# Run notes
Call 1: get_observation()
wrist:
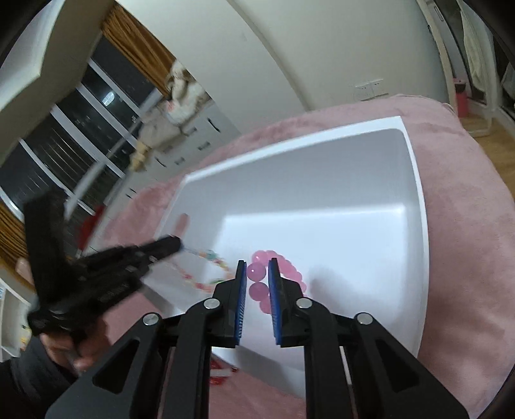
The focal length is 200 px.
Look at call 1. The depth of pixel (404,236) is 15 cm.
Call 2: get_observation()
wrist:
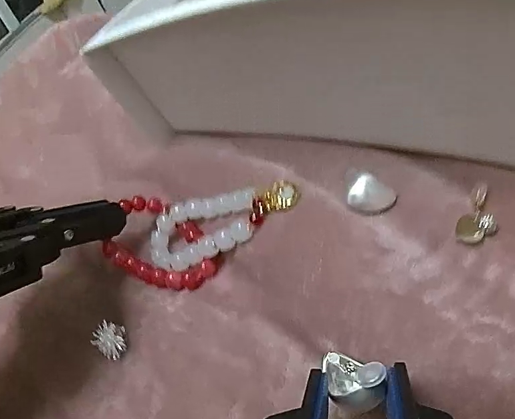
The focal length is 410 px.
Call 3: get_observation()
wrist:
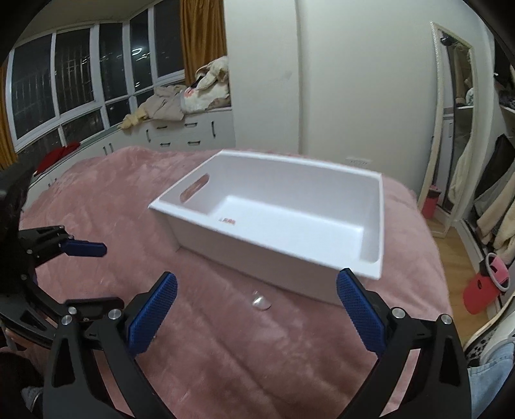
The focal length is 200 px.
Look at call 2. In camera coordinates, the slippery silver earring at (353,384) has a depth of 11 cm.
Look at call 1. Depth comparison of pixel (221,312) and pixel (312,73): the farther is pixel (312,73).
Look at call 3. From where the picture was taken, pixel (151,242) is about 33 cm away.
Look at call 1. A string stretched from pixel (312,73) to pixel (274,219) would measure 91 cm.
